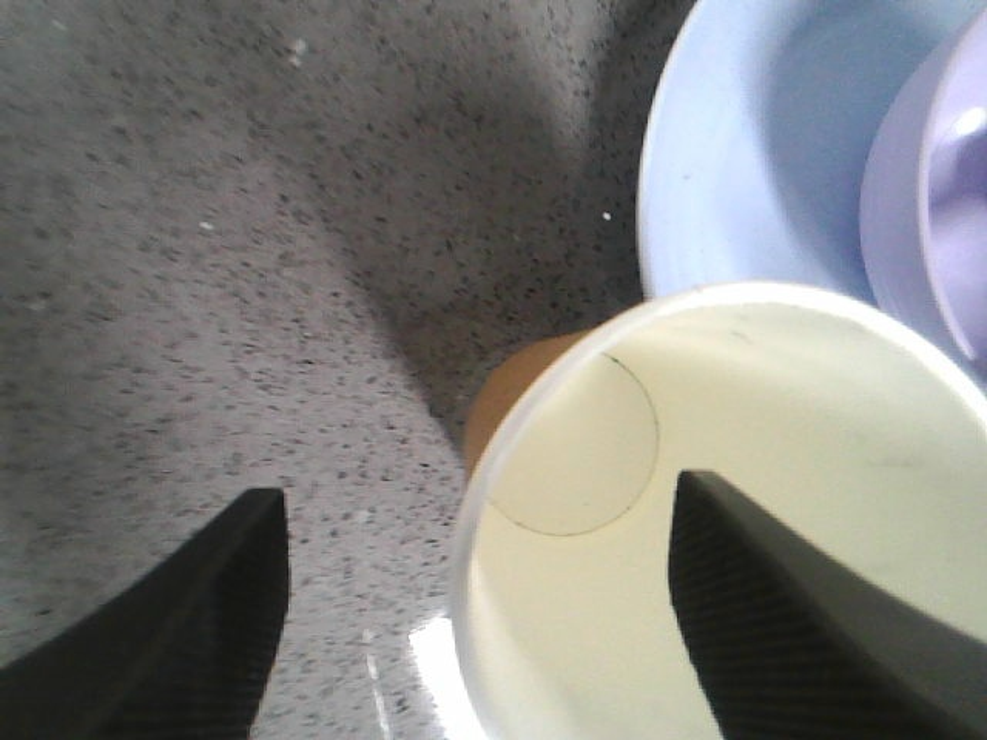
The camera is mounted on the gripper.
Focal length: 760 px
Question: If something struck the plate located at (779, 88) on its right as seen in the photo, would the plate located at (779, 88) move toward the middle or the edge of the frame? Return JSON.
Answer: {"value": "the middle"}

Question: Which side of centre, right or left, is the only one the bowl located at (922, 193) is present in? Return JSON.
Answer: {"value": "right"}

